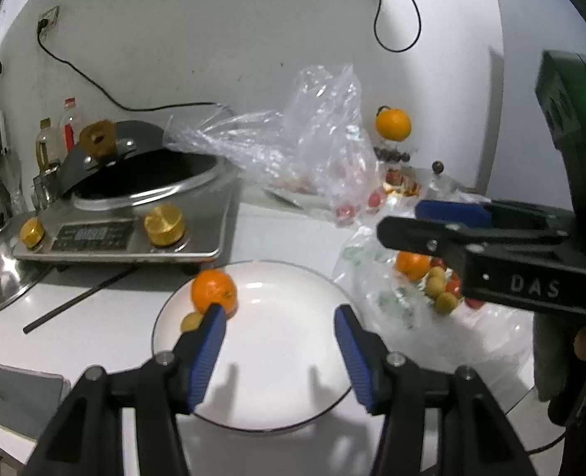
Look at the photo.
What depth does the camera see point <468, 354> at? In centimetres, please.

19.5

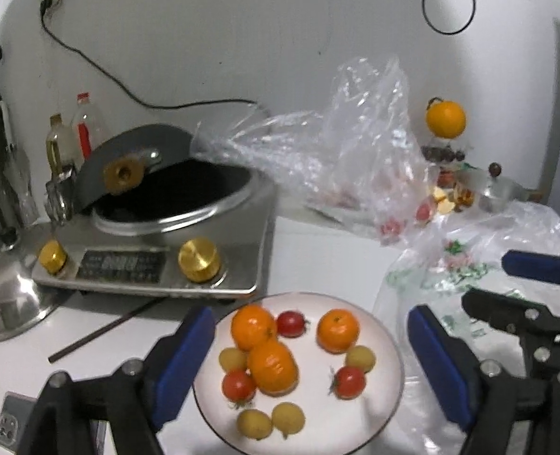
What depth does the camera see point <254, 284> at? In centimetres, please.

26.4

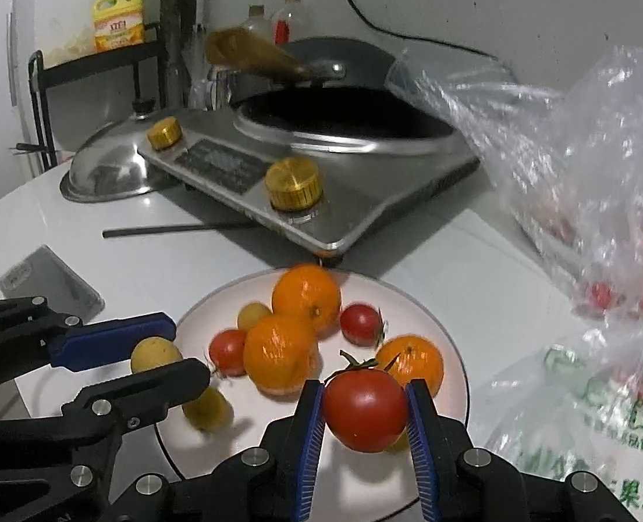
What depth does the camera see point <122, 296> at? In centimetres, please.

27.5

